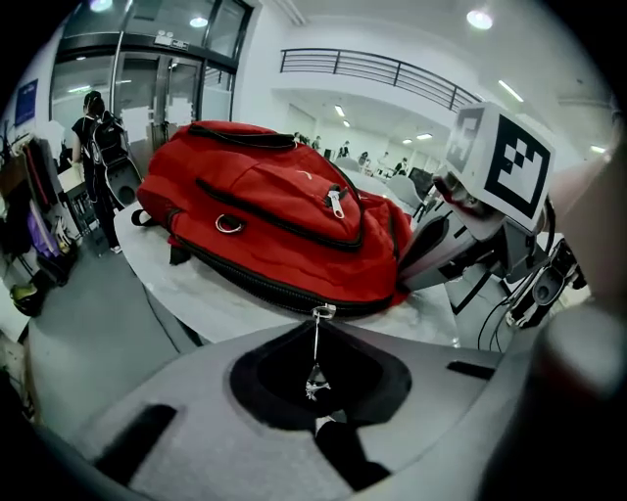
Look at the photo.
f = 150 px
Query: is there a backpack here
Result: yes
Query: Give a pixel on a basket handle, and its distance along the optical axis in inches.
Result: I don't see a basket handle.
